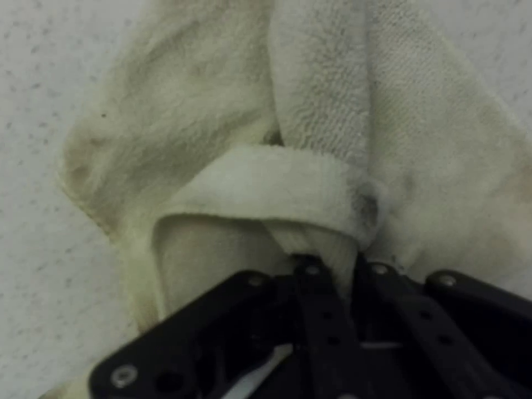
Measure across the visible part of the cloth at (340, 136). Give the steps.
Actual size ≈ 18.0 cm
Endpoints: (60, 178), (508, 112)
Size in the image = √((508 - 60)² + (178 - 112)²) = 453 px
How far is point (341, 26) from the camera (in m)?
0.134
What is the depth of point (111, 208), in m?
0.158
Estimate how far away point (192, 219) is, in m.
0.155
